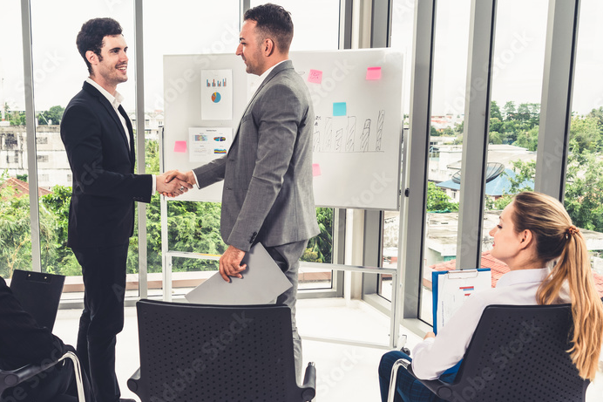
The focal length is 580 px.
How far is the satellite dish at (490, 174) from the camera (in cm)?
328.2
